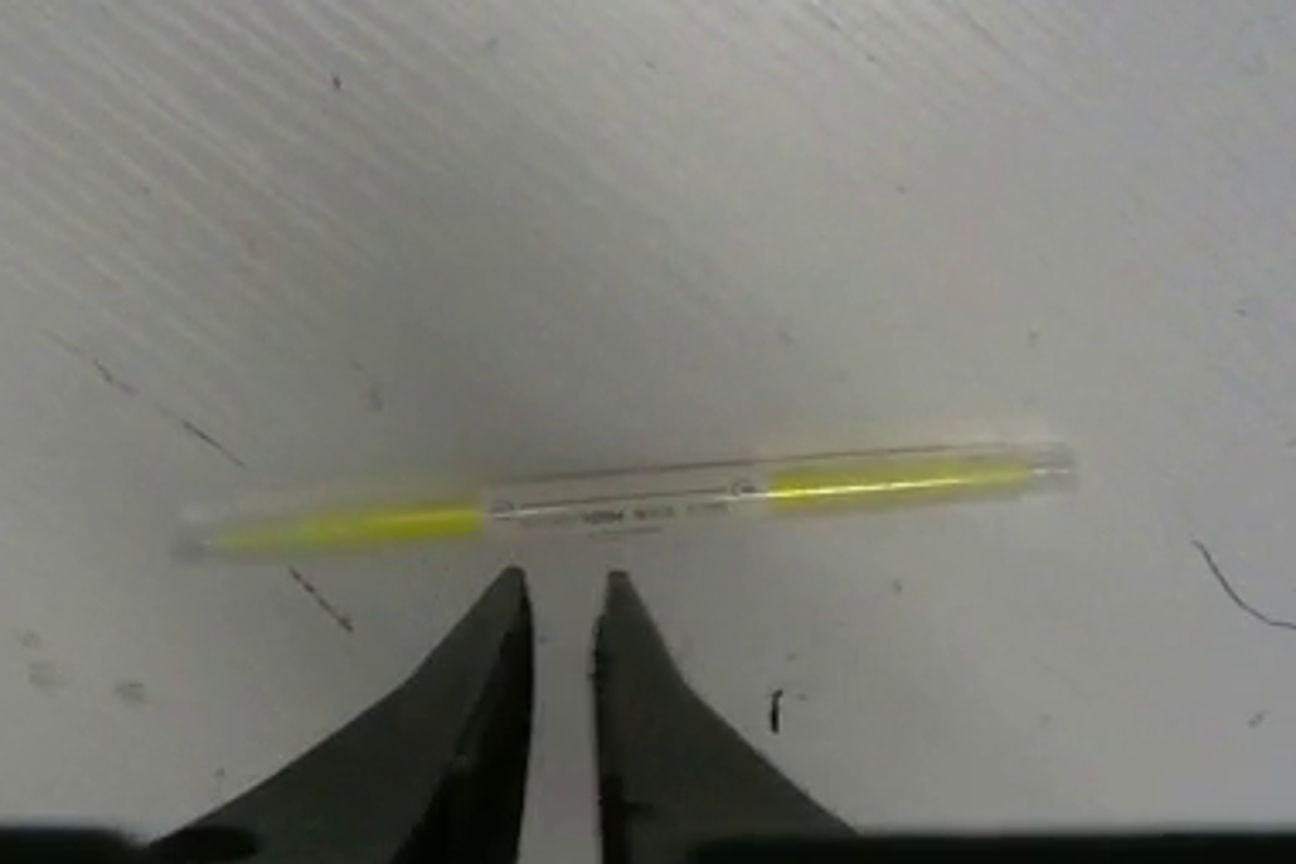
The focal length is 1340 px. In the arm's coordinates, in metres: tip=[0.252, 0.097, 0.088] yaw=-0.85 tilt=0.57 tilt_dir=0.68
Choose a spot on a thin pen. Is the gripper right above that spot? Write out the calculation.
Thin pen: at (620, 494)
Spot straight below the gripper: (570, 401)
Offset right in the picture ≈ 0.009 m
Offset up in the picture ≈ -0.017 m
Picture right, in the arm's axes = (cos(yaw), sin(yaw)) = (cos(-0.85), sin(-0.85)) = (0.660, -0.751)
Picture up, in the arm's axes = (-sin(yaw), cos(yaw)) = (0.751, 0.660)
Move = offset right × picture right + offset up × picture up = 0.009 × (0.660, -0.751) + (-0.017) × (0.751, 0.660) = (-0.007, -0.018) m
New position = tip + move = (0.252, 0.097) + (-0.007, -0.018) = (0.245, 0.079) m
Length of the move = √((-0.007)² + (-0.018)²) = 0.019 m
Lined up (within 0.02 m)? 0.019 < 0.02, so yes
